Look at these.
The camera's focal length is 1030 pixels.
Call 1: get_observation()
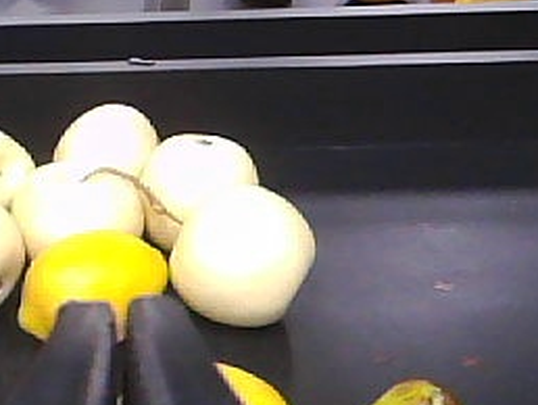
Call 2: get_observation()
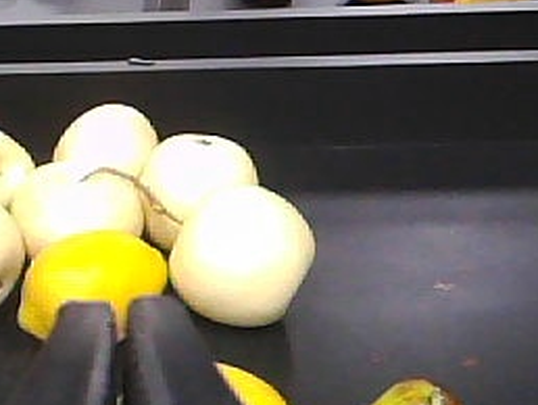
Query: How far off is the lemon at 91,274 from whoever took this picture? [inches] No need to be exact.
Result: 22 inches
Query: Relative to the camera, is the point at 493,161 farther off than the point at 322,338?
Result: yes
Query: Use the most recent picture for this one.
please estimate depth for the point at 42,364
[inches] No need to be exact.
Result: 4 inches
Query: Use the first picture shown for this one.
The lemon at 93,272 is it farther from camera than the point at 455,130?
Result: no
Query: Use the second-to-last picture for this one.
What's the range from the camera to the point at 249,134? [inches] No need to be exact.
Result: 33 inches
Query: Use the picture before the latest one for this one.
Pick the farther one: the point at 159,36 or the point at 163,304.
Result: the point at 159,36
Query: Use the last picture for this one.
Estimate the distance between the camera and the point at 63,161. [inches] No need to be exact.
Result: 26 inches
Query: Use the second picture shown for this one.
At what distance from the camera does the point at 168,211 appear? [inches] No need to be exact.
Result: 25 inches
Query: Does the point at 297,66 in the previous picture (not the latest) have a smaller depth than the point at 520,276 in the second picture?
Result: no
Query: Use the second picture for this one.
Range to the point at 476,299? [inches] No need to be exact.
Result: 26 inches
